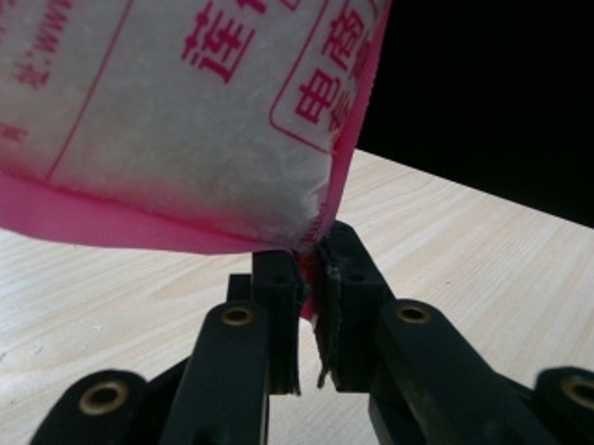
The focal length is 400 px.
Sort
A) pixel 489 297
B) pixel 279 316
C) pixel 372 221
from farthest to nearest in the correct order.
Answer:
1. pixel 372 221
2. pixel 489 297
3. pixel 279 316

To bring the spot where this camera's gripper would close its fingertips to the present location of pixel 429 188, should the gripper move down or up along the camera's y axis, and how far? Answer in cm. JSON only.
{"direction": "up", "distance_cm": 3.5}

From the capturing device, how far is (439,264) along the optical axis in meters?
0.245

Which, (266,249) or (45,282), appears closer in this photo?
(266,249)

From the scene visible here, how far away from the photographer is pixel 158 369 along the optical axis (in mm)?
160

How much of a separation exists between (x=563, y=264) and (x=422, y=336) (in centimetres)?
23.6

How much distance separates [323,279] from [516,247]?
0.744 feet

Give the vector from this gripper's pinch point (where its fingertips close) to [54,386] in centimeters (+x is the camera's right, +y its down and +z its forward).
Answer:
(-9.6, 5.8, 3.5)

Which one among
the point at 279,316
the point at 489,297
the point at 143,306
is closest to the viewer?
the point at 279,316

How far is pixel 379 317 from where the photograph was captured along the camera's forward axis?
2.92 inches

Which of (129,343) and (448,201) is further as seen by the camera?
(448,201)

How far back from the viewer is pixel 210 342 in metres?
0.064

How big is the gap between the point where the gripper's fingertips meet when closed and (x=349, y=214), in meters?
0.180

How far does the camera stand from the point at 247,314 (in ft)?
0.239

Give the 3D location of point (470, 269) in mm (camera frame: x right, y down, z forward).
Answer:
(101, 28, 243)

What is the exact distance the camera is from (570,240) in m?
0.284

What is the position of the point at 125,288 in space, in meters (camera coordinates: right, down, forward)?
(-0.089, 0.034, 0.201)

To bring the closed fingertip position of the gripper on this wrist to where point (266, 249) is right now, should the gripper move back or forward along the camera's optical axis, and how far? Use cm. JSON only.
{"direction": "back", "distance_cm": 2.0}

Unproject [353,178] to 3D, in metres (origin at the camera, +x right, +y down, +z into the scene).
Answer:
(0.047, -0.037, 0.344)

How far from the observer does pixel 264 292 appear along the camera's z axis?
0.259 feet

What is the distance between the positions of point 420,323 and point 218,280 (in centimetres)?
15.6

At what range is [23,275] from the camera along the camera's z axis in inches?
7.91

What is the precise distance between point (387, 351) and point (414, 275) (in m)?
0.171

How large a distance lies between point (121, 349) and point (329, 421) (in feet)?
0.298

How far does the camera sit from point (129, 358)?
0.537 feet

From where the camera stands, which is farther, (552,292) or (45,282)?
(552,292)

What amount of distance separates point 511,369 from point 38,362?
0.655 ft
